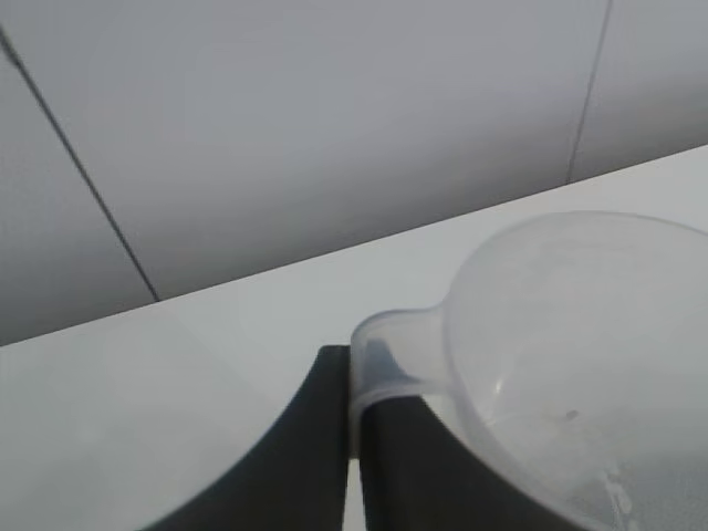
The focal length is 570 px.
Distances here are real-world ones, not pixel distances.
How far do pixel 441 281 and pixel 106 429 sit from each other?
0.749 feet

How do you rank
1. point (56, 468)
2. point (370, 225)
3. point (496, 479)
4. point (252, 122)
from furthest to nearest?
point (370, 225), point (252, 122), point (56, 468), point (496, 479)

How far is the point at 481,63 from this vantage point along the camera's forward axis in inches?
16.90

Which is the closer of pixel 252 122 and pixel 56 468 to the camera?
pixel 56 468

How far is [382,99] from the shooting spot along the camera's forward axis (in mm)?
420

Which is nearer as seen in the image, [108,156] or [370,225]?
[108,156]

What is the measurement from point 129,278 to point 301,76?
0.210 meters

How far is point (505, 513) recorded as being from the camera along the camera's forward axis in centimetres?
6.3

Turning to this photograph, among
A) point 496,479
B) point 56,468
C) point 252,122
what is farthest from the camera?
point 252,122

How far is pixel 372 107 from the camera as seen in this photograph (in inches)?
16.62

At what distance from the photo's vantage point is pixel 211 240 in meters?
0.457

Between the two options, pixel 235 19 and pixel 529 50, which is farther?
pixel 529 50

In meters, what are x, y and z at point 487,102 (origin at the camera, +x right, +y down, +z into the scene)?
(0.101, -0.119, 0.457)

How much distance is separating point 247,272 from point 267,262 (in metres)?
0.019

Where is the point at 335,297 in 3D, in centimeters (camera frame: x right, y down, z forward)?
(-1.7, 3.1, 39.1)

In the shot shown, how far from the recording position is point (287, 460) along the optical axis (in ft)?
0.253

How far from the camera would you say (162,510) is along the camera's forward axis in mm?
304

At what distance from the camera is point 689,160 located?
0.466 meters

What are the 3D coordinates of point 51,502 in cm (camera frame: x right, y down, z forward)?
(-16.7, 13.6, 31.1)

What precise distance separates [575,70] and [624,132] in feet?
0.351

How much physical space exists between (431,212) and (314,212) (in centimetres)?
11.4

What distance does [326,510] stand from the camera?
65 millimetres

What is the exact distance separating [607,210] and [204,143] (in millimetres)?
296
